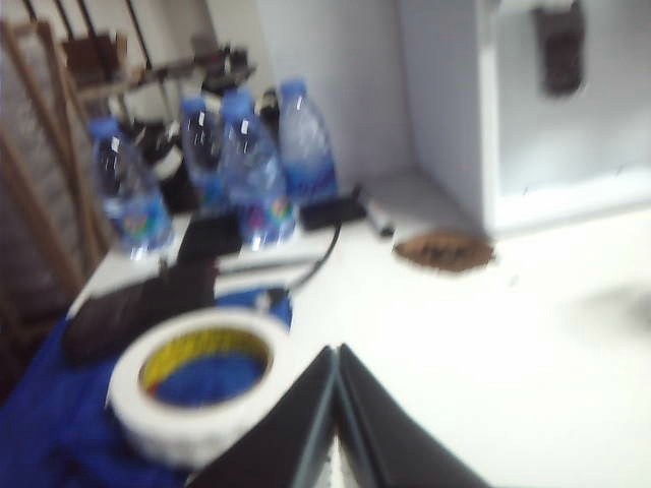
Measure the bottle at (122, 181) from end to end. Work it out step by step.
Real size ≈ 16.4 cm
Edges: (96, 119), (152, 249)
Size in the image = √((152 - 96)² + (249 - 119)²) = 142 px
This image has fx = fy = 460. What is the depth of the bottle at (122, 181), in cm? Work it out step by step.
Distance = focal length · real size / size in the image = 460 · 16.4 / 142 = 53.1 cm
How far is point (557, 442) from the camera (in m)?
0.273
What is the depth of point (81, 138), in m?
2.286
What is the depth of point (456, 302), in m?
0.394
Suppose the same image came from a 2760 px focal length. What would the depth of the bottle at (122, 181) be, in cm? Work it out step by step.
Distance = focal length · real size / size in the image = 2760 · 16.4 / 142 = 318.8 cm
